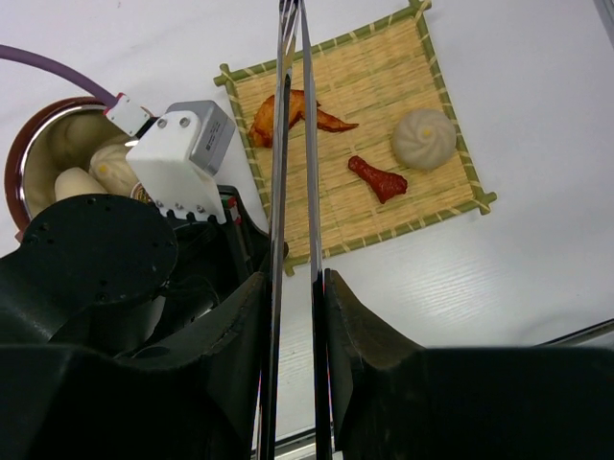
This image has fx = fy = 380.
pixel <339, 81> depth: 38.8cm
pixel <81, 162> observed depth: 38.8cm
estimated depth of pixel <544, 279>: 37.4cm
